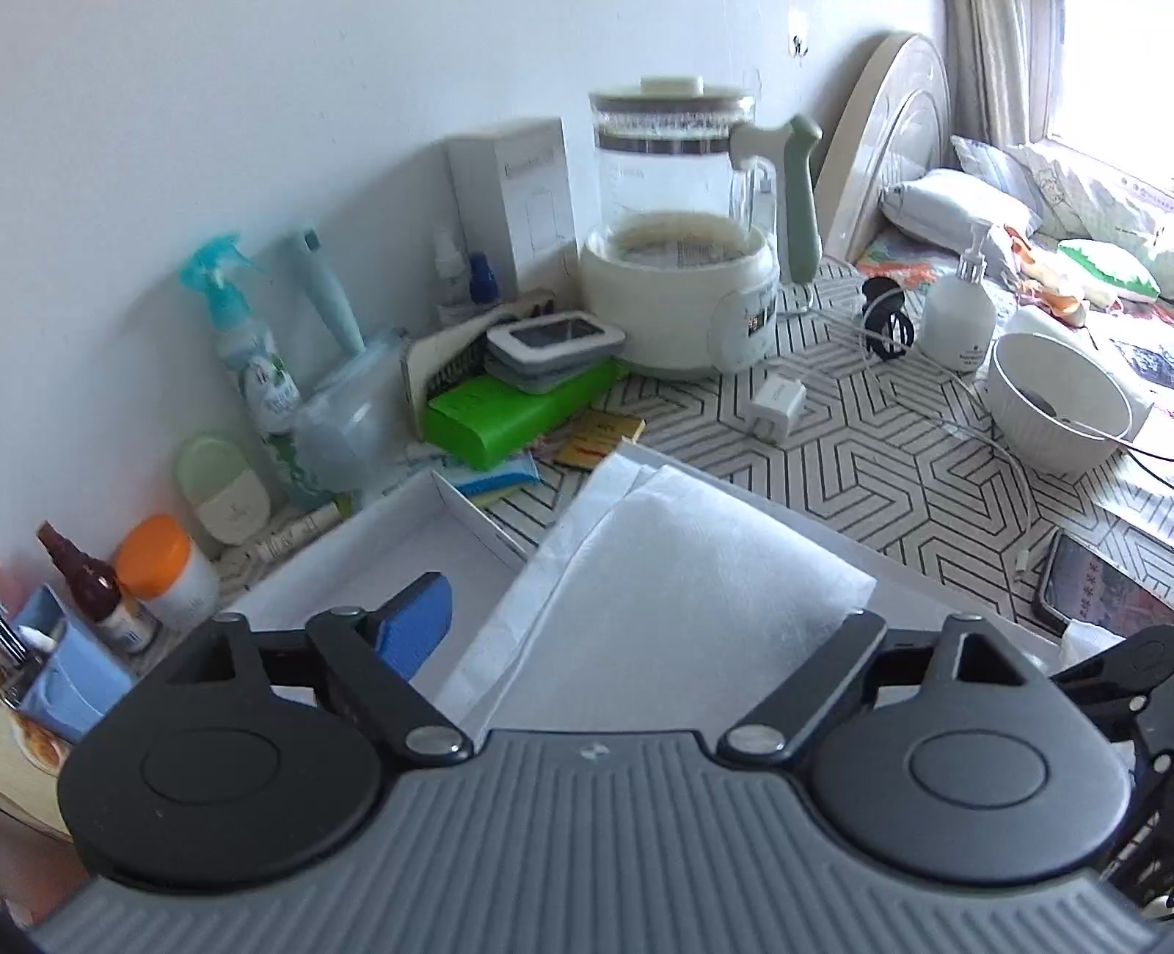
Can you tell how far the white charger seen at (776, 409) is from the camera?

37.7 centimetres

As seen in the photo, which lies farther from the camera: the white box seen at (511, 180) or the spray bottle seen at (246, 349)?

The white box

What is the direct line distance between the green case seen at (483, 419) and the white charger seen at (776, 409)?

20.5 centimetres

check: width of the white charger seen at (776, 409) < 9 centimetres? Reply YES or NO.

YES

